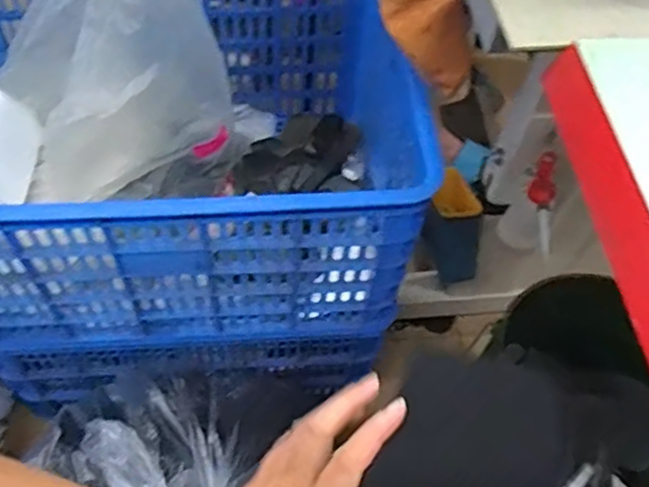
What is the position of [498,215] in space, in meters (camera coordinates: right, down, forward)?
(0.234, -0.037, 0.904)

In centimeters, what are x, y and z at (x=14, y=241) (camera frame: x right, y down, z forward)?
(-31.1, -0.2, 63.6)

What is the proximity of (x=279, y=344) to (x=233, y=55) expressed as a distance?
42.9cm

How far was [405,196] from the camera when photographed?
0.647 metres

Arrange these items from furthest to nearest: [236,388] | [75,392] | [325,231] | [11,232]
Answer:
[75,392], [236,388], [325,231], [11,232]

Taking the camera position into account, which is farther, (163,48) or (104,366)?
(104,366)

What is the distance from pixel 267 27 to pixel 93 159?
1.027 feet

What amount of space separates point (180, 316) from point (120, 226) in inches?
8.29

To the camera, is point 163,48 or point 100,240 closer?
point 100,240

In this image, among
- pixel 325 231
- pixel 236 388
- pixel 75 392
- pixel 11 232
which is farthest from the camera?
pixel 75 392

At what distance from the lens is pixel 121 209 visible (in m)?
0.616

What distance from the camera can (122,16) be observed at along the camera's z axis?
2.331 feet

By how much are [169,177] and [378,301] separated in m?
0.326

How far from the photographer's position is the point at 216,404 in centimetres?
84.8

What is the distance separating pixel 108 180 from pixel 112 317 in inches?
7.06

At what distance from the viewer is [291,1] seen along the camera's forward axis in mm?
893

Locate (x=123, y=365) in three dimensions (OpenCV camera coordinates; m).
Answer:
(-0.292, 0.177, 0.929)

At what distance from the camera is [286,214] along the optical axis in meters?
0.659

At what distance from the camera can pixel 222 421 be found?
829mm

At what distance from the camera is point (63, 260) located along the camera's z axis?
68.4 cm

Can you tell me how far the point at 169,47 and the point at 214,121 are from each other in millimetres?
132

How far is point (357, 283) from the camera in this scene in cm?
78.8
